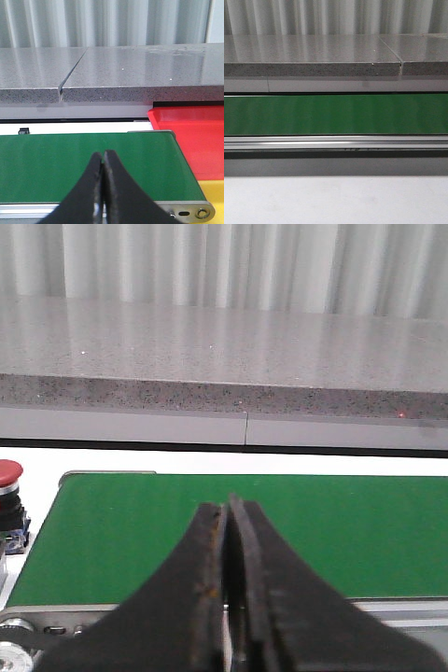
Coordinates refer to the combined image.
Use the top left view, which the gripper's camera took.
### I need to know which is nearer the camera, the surface at 167,100 or the surface at 36,38.
Pretty sure it's the surface at 167,100.

### I need to know which is nearer the camera, the surface at 138,158 or the red tray at 214,140.
Pretty sure it's the surface at 138,158.

### I need to know which is nearer the camera, the surface at 56,129 or the surface at 78,149.
Pretty sure it's the surface at 78,149.

### Find the real distance, not the image one, between the red tray at 214,140 and the surface at 78,149. Use cm.
About 29 cm, straight-line.

